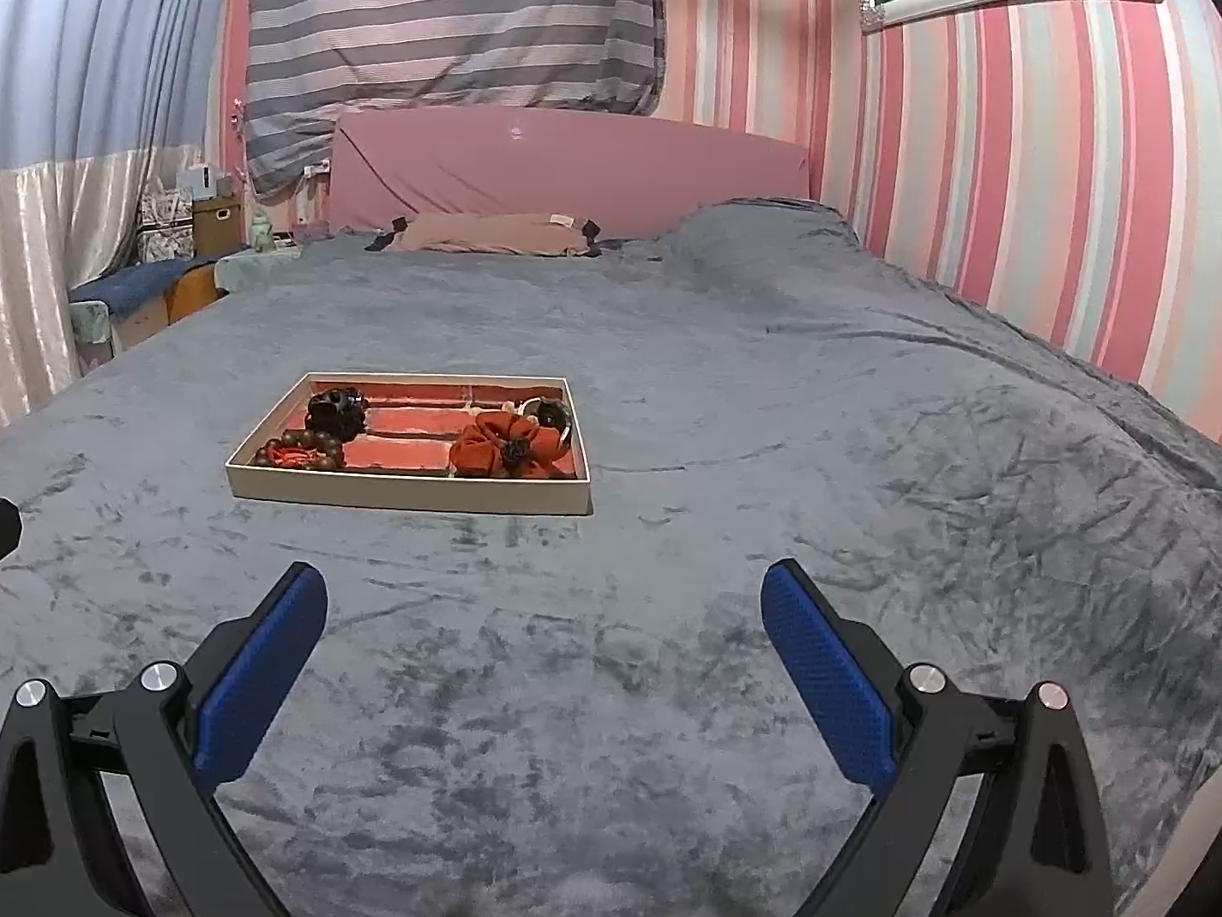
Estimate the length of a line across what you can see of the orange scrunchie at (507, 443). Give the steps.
True size ≈ 10.4 cm
Edges: (453, 444), (568, 444)
Apparent size = 568 - 453 = 115 px
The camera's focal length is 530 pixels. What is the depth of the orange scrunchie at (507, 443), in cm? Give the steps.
Distance = focal length × true size / apparent size = 530 × 10.4 / 115 = 47.9 cm
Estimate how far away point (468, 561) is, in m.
0.387
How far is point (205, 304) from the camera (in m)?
1.811
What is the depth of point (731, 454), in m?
0.556
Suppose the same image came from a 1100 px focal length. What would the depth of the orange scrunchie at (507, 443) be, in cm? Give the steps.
Distance = focal length × true size / apparent size = 1100 × 10.4 / 115 = 99.5 cm
